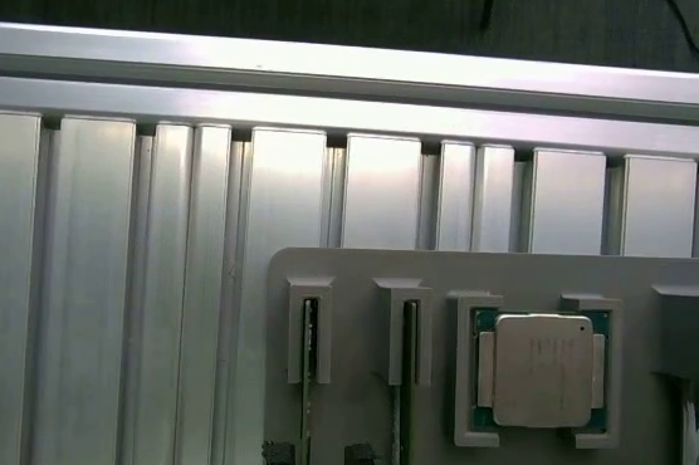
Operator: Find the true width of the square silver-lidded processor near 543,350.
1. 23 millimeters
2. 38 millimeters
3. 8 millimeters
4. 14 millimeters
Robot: 2. 38 millimeters
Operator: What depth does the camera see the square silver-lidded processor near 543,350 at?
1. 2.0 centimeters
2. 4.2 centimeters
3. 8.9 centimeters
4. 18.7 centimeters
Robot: 4. 18.7 centimeters
